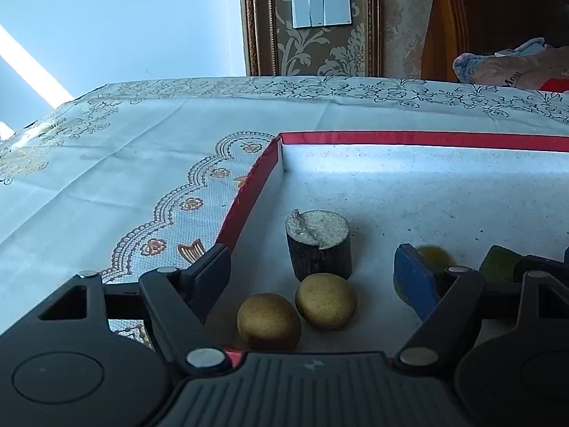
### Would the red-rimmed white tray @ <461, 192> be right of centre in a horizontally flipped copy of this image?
no

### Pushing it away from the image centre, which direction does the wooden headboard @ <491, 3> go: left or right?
right

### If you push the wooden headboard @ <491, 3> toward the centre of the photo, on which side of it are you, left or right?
right

